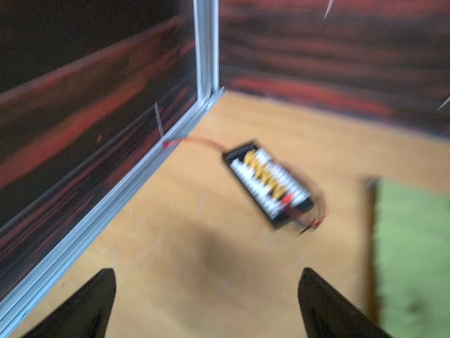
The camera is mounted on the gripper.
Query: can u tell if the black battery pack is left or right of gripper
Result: right
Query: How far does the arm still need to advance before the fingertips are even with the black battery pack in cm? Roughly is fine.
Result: 17 centimeters
